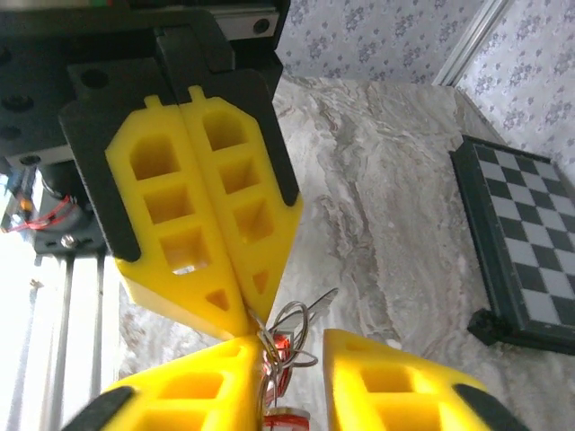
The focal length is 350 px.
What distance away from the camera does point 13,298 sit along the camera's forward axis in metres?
0.341

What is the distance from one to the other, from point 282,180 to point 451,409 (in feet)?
0.210

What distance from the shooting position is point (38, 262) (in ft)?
1.202

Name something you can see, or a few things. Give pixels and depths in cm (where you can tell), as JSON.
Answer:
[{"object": "keyring", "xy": [301, 324]}, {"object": "board", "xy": [521, 242], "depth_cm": 49.2}, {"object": "red key", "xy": [285, 347]}]

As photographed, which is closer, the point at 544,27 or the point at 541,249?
the point at 541,249

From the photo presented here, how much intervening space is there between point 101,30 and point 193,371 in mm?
82

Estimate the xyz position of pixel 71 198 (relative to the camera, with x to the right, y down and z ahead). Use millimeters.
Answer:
(-251, -20, 402)

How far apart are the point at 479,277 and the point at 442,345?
131mm

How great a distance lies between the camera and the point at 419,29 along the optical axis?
735 millimetres

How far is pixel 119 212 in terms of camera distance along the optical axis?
7.8 cm

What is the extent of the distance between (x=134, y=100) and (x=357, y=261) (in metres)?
0.405

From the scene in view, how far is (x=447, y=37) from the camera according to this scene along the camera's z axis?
2.530ft

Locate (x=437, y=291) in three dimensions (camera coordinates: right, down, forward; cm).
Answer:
(19.7, 10.0, 46.2)

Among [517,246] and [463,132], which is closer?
[517,246]

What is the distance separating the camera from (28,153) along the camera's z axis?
0.359ft

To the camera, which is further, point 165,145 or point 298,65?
point 298,65

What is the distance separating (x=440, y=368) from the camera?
0.070 meters

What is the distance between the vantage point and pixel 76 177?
385mm
